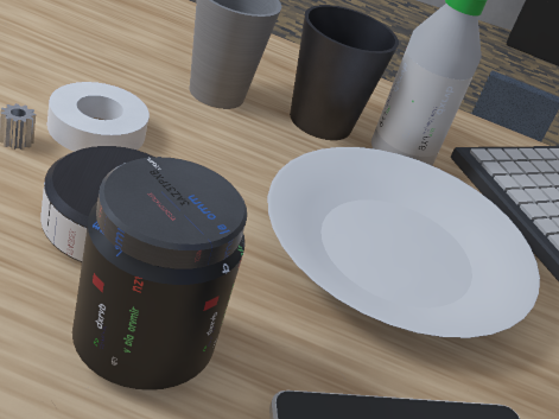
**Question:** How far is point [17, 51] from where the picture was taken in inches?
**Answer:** Point [17, 51] sits about 24.8 in away.

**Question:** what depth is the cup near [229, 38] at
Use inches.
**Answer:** Depth: 23.5 in.

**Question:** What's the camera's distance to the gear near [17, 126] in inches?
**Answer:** The camera is 20.5 in from the gear near [17, 126].

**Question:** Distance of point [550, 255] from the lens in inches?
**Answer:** Depth: 22.6 in.

